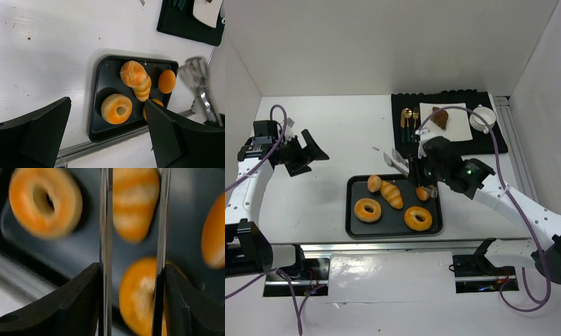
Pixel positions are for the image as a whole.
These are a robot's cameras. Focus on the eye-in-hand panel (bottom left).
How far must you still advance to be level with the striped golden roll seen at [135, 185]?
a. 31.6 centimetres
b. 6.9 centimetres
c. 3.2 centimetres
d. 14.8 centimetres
d. 14.8 centimetres
